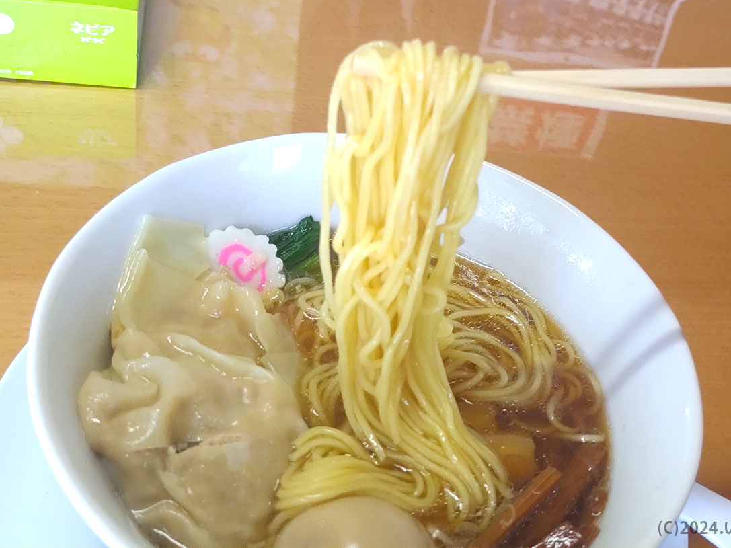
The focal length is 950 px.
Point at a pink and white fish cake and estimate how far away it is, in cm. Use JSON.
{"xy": [246, 257], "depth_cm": 32.1}
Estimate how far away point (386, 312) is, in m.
0.28
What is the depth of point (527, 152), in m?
0.41
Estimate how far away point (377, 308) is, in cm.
27.2
